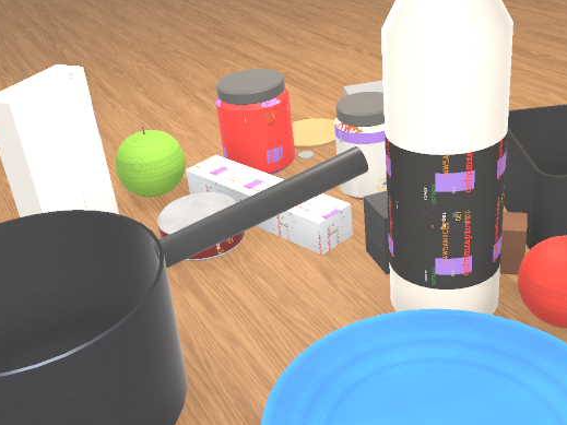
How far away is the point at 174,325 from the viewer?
0.53 meters

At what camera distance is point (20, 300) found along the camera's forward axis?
2.017 ft

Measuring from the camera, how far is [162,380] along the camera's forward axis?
505 millimetres

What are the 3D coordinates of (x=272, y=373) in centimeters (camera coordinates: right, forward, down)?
(-0.9, 57.0, 12.4)

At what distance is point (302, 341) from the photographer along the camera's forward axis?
59.9cm

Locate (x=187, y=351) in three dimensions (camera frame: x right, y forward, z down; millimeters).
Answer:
(-79, 602, 114)

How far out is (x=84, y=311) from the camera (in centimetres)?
63.6

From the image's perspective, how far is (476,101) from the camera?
0.50 m

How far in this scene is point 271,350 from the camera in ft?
1.95

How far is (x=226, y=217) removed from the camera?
0.54 m

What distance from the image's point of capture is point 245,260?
2.337 feet

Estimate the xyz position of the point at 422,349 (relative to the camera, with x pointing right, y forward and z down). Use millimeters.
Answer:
(105, 563, 103)
